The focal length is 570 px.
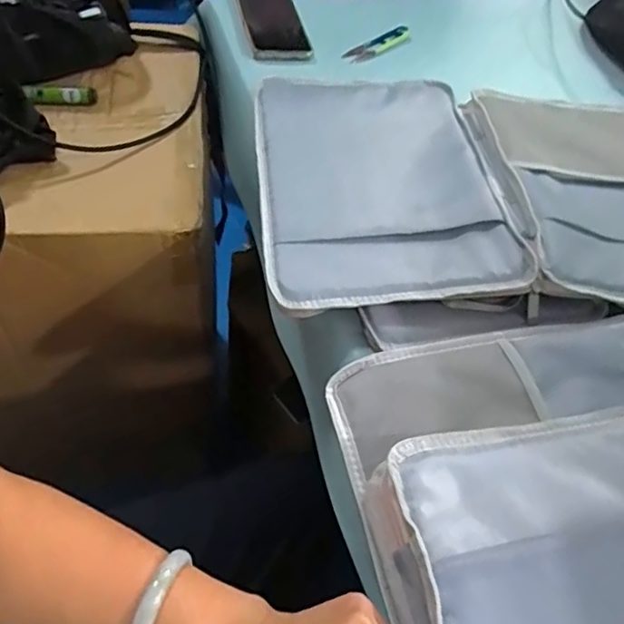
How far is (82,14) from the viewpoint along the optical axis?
0.684 metres

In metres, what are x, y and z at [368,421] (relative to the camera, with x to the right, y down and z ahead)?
(0.041, 0.079, 0.408)

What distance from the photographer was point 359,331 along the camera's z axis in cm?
47.6

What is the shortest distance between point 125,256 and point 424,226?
11.72 inches

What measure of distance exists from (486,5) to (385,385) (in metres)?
0.675

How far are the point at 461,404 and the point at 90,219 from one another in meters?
0.391

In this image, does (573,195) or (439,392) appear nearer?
(439,392)

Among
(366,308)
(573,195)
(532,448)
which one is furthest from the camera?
(573,195)

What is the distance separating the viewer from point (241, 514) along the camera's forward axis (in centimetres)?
56.7

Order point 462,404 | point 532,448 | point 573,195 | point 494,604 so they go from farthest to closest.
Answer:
point 573,195, point 462,404, point 532,448, point 494,604

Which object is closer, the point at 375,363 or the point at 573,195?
the point at 375,363

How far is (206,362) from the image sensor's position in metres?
0.788

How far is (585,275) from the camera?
482 millimetres

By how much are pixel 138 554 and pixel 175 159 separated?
424 mm

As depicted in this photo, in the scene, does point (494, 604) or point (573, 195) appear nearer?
point (494, 604)

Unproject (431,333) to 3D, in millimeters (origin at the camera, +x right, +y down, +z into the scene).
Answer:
(100, 18, 475)

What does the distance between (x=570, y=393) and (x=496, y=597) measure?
0.583 feet

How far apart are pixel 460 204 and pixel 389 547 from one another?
0.310 metres

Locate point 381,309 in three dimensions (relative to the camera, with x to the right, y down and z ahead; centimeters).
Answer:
(5.7, -0.2, 46.7)

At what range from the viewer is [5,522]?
1.051ft

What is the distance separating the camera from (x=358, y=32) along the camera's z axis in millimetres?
751

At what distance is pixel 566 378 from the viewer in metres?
0.433

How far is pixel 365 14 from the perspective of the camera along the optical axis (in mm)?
774
